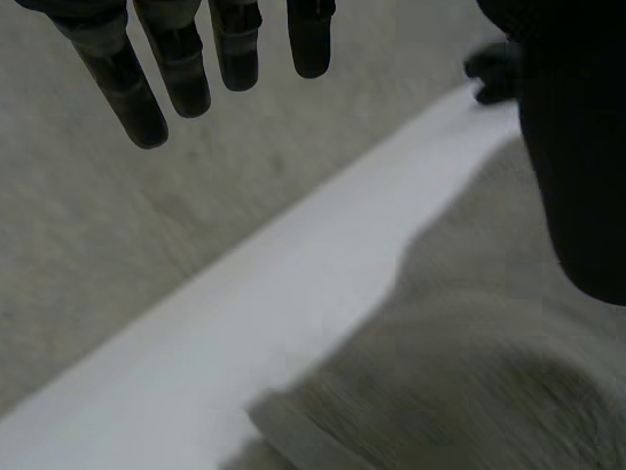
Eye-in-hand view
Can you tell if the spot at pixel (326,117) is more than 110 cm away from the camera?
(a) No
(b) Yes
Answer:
a
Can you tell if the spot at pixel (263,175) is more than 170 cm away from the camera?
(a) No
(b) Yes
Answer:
a
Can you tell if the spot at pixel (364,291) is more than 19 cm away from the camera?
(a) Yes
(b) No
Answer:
a
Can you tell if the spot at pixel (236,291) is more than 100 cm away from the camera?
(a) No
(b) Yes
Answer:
a
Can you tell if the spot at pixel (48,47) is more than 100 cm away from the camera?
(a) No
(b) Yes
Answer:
a
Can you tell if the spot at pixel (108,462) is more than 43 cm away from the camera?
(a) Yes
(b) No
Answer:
b
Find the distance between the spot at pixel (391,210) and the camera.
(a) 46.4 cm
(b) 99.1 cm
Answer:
a
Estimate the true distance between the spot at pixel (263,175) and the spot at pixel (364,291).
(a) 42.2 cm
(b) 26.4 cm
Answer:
a
